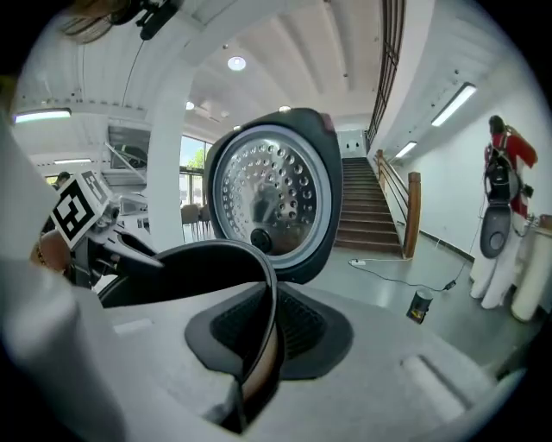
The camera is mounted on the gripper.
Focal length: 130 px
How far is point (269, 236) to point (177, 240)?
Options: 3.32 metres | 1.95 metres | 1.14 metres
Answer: 1.14 metres
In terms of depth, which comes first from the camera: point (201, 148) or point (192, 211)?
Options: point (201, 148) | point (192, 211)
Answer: point (192, 211)
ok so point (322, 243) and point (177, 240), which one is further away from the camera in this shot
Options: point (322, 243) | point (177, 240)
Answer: point (177, 240)
